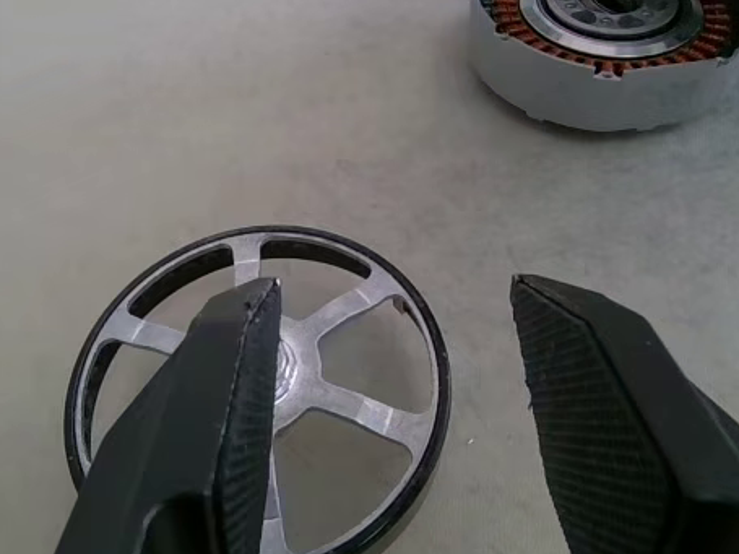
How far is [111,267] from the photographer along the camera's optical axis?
0.618 ft

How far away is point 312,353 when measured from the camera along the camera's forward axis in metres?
0.136

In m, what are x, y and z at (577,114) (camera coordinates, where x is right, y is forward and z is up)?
(0.065, 0.202, 0.051)

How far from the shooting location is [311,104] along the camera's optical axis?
22.5cm

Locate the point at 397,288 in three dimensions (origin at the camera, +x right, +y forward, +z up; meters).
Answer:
(0.006, 0.149, -0.003)

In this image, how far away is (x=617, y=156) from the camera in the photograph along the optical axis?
20.7cm

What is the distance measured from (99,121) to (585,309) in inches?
7.80

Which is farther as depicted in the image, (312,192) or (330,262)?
(312,192)

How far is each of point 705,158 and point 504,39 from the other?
0.240ft

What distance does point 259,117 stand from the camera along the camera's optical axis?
0.222m

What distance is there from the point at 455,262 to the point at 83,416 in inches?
4.14

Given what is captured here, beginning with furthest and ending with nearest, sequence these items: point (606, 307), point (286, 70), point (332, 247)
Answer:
point (286, 70)
point (332, 247)
point (606, 307)

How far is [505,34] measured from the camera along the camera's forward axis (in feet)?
0.662

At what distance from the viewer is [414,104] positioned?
0.224 m

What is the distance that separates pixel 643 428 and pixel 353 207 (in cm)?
14.1

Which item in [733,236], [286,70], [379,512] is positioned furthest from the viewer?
[286,70]

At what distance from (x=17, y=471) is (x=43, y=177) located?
102 millimetres

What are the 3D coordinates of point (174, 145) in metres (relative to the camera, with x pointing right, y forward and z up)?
(-0.067, 0.216, 0.045)

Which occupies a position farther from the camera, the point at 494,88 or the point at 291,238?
the point at 494,88

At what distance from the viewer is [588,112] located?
200mm

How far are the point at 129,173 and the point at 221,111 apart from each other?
4.0cm

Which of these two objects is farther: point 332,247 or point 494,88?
point 494,88

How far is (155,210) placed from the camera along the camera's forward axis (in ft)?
0.657
